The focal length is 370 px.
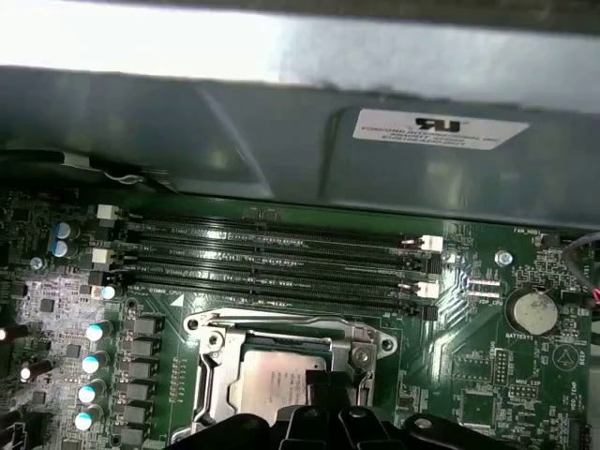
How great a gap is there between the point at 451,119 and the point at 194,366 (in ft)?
0.532

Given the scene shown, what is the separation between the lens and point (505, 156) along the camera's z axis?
82 mm

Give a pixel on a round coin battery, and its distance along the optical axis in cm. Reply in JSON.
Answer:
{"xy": [531, 311], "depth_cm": 17.0}

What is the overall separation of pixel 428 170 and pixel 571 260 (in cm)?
11.0

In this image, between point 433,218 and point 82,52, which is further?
point 433,218

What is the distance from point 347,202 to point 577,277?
106 mm

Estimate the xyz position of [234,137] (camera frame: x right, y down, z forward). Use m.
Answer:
(-0.016, -0.023, 0.093)

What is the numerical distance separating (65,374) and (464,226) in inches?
8.23

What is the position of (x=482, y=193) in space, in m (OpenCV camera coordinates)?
(0.060, -0.012, 0.121)

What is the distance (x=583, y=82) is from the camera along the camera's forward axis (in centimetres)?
3.3

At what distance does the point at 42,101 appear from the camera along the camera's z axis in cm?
8.7

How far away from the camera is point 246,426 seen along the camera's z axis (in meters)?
0.097

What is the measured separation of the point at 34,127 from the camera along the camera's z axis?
110 millimetres

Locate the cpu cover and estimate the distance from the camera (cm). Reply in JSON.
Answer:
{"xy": [272, 380], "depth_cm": 17.0}

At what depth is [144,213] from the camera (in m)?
0.182

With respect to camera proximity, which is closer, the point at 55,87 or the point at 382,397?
the point at 55,87

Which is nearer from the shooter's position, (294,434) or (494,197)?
(294,434)

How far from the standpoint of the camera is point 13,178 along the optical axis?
0.173m

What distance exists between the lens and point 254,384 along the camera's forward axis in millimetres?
170
